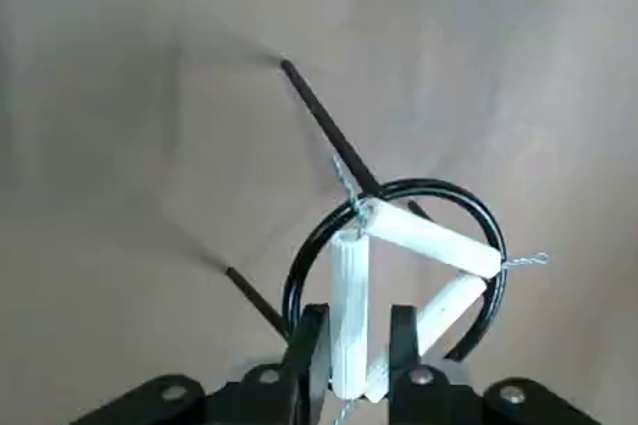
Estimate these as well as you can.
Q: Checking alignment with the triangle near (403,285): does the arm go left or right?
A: right
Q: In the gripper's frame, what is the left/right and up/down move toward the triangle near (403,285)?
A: 13 mm right, 51 mm down
